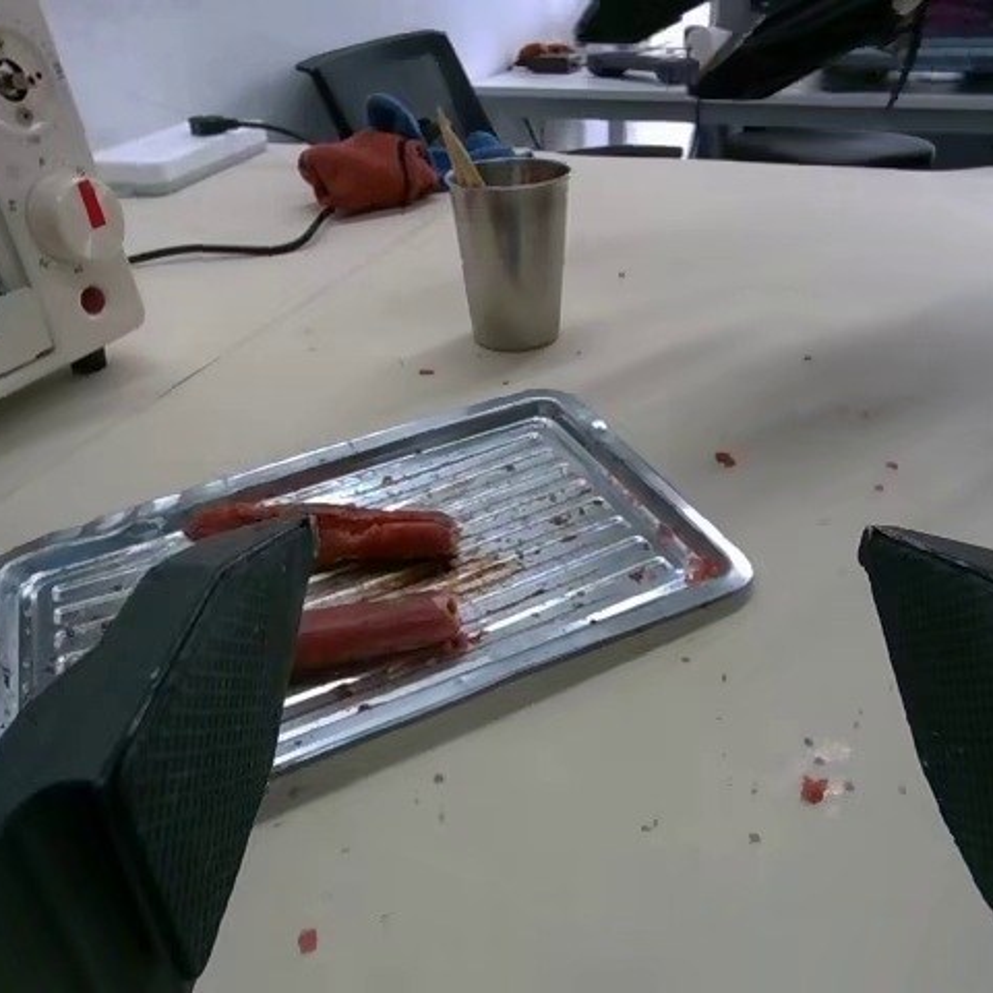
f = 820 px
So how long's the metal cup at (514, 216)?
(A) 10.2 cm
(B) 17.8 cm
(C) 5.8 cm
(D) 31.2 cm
(A)
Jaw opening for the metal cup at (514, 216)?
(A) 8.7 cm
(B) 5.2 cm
(B)
